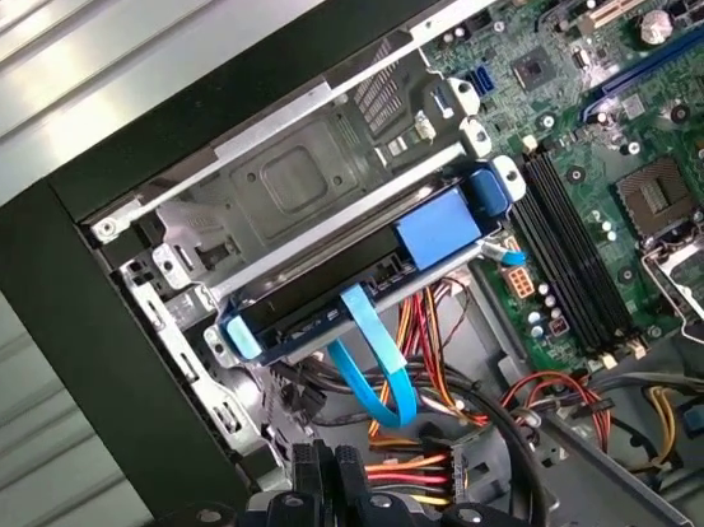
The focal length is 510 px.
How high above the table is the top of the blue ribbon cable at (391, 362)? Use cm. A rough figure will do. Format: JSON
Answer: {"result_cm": 17}
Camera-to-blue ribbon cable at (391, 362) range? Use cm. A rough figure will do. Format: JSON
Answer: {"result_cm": 19}
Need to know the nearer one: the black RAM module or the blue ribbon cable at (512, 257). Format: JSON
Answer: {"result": "blue ribbon cable"}
